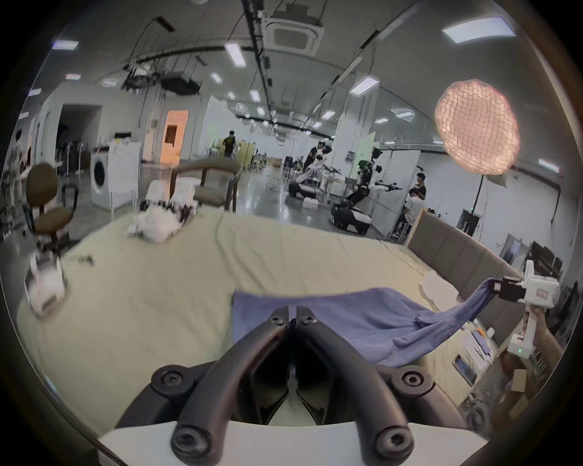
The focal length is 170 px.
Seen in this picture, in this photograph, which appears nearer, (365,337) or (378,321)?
(365,337)

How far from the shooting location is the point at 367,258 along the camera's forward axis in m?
0.896

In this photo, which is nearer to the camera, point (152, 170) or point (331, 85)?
point (152, 170)

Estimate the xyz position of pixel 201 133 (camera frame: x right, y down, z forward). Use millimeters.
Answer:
(-3531, -3884, 5366)

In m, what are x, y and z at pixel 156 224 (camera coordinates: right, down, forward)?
(-0.545, -0.036, 0.552)

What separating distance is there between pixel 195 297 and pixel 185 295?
29 millimetres

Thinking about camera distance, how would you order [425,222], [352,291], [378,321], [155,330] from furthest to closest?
[425,222]
[352,291]
[378,321]
[155,330]

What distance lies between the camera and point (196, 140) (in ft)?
17.904

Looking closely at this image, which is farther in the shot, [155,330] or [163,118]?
[163,118]

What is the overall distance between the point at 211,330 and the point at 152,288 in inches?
8.45

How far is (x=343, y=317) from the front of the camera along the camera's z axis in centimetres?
45.7

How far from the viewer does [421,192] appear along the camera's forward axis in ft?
10.336

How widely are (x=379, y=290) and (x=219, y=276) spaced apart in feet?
1.906

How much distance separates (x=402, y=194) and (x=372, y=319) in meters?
2.903

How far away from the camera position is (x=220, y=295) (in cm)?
43.0

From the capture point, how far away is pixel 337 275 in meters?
0.673

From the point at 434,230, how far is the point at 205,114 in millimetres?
7594

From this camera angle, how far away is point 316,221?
2.968 meters

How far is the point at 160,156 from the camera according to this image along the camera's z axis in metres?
5.275

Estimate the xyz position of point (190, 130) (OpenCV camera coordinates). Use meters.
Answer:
(-4.004, -4.075, 5.258)

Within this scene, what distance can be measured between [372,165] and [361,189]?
45.5 centimetres

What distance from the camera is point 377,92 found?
4.543 metres

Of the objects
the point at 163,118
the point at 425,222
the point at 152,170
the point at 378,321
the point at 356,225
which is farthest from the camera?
the point at 163,118
